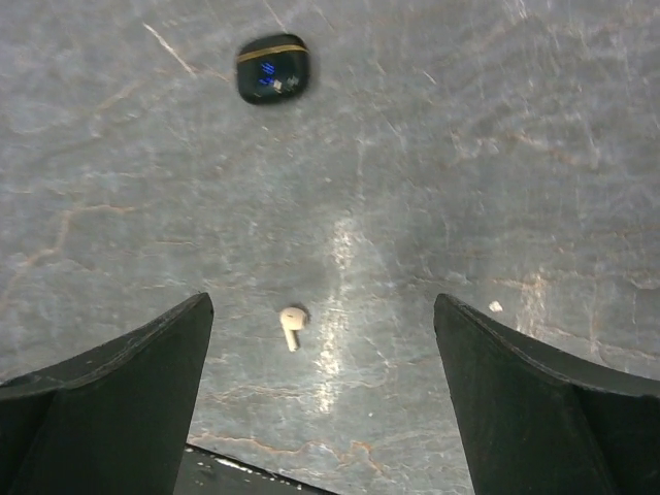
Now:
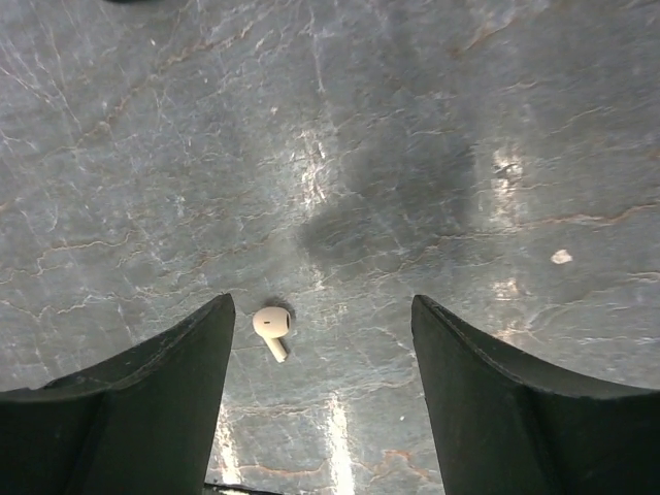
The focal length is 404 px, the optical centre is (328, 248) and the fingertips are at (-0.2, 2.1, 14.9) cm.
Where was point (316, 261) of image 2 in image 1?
[332, 281]
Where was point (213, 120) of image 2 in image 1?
[289, 179]
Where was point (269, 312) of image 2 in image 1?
[293, 310]
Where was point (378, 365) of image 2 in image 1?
[361, 367]
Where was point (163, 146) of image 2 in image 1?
[252, 189]
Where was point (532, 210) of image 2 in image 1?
[479, 271]
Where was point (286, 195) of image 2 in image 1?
[323, 233]
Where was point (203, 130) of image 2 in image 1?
[281, 183]
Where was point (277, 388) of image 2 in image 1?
[284, 374]
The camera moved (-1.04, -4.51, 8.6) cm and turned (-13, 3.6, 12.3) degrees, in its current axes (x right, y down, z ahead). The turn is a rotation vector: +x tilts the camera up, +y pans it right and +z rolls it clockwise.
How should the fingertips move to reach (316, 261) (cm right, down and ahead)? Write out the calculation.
Match in image 1: (332, 281)
Lens distortion: small
With the camera's turn undone = (332, 281) rotated by (13, -3.6, -12.3) degrees = (304, 191)
Disparity in y = 191 − 261 = -70 px
Pixels from centre = 191 − 248 = -57 px
Depth = (focal length × move down − pixels from centre × move ahead) ÷ disparity = (404 × (-4.51) − (-57) × 8.6) ÷ (-70) = (-1822.04 − (-490.2)) ÷ (-70) = -1331.84 ÷ (-70) = 19.0 cm
Right of the camera = (x − centre x) × depth ÷ focal length = (316 − 328) × 19.0 ÷ 404 = -0.6 cm
Down from the camera = (y − centre y) × depth ÷ focal length = (261 − 248) × 19.0 ÷ 404 = 0.6 cm
Offset = (right, down, depth) − fingertips = (-0.6, 0.6, 19.0) − (-0.2, 2.1, 14.9) = (-0.4, -1.5, 4.1) cm
Between the fingers? no
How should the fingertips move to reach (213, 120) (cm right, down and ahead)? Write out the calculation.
Match in image 1: (289, 179)
Lens distortion: small, but the point shifts too little to triangulate reliably
Estimated depth ≈ 18.1 cm
Right of the camera = (x − centre x) × depth ÷ focal length = (213 − 328) × 18.1 ÷ 404 = -5.2 cm
Down from the camera = (y − centre y) × depth ÷ focal length = (120 − 248) × 18.1 ÷ 404 = -5.7 cm
Offset = (right, down, depth) − fingertips = (-5.2, -5.7, 18.1) − (-0.2, 2.1, 14.9) = (-5.0, -7.8, 3.2) cm
Between the fingers? no
